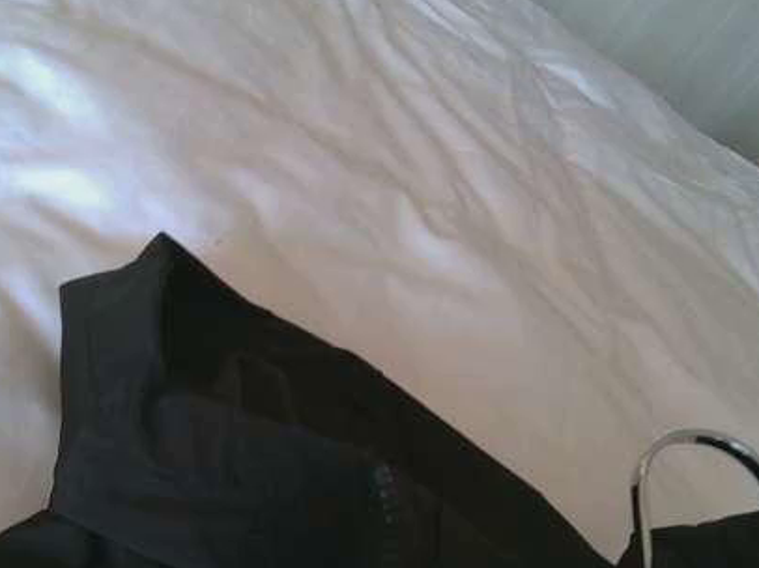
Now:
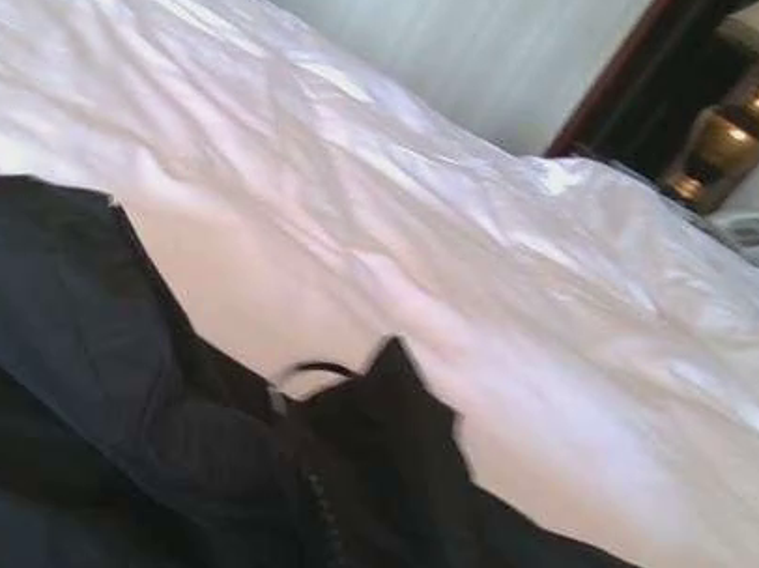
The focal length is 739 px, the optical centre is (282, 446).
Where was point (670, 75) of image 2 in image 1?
out of view
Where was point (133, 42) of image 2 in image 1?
[379, 48]
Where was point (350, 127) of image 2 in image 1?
[596, 147]
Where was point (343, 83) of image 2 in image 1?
[584, 86]
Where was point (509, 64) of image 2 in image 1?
[752, 45]
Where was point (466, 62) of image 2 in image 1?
[700, 42]
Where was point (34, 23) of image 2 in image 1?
[288, 34]
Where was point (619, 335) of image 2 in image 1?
out of view
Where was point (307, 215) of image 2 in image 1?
[566, 274]
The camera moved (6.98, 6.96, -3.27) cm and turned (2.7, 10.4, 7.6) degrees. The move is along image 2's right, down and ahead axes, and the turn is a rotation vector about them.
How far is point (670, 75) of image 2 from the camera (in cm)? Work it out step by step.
Same point in image 1: out of view, so can't triangulate
Depth by eye ~ 311.7 cm
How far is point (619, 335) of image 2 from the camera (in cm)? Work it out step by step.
Same point in image 1: out of view, so can't triangulate
Depth by eye ~ 80.1 cm
